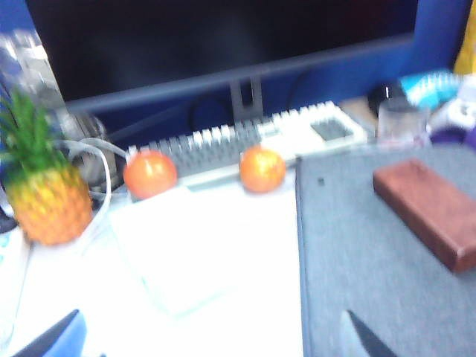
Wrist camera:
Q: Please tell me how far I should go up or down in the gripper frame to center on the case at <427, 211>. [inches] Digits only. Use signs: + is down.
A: 5.2
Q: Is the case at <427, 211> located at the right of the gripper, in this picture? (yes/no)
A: yes
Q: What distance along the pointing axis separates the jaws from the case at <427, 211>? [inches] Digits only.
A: 9.6
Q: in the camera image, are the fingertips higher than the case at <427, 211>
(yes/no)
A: no
